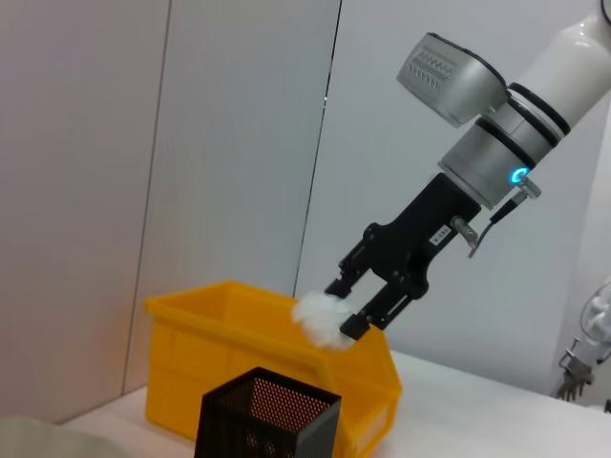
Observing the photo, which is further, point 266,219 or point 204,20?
point 266,219

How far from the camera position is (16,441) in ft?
1.330

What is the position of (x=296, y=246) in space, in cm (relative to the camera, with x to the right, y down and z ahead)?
(-0.4, 2.4, 94.0)

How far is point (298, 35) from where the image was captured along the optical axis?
2.578 feet

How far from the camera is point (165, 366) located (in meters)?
0.528

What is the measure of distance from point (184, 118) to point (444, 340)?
0.524 m

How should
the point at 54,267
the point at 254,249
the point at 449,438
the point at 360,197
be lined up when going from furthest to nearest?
the point at 360,197 → the point at 254,249 → the point at 449,438 → the point at 54,267

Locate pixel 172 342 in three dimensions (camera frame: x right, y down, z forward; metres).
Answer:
(-0.113, 0.099, 0.519)

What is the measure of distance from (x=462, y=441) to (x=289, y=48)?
1.710 feet

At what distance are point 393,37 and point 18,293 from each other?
2.131ft

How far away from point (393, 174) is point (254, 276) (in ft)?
0.877

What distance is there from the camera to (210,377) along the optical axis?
0.505 metres

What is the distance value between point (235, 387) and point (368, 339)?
0.644ft

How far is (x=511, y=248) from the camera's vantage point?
0.836 meters

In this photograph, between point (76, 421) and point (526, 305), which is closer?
point (76, 421)

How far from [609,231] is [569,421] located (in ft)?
4.874

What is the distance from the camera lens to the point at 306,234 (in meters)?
0.957

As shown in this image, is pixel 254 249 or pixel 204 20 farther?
pixel 254 249

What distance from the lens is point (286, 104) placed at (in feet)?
2.625

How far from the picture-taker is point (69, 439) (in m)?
0.411

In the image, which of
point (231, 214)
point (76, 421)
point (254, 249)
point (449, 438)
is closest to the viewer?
point (76, 421)

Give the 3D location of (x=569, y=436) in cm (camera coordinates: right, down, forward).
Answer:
(31.0, 23.5, 67.3)

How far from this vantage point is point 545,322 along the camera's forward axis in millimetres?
827
